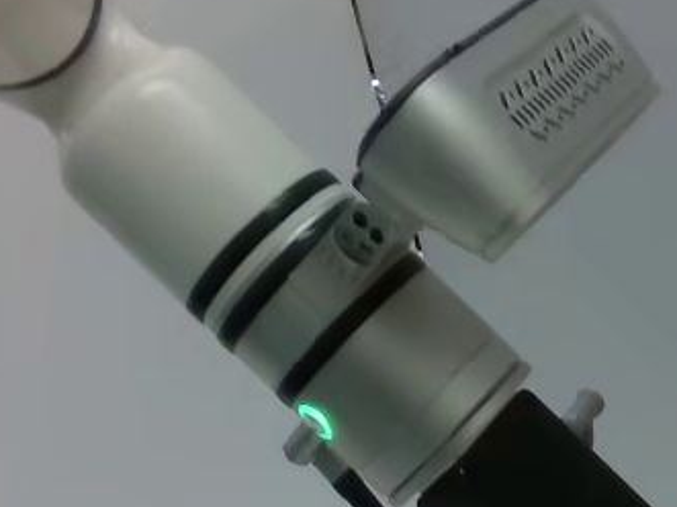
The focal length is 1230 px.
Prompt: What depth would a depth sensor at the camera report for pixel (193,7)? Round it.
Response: 93 cm

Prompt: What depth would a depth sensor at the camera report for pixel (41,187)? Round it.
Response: 87 cm

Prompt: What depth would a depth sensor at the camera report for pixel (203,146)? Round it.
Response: 34 cm

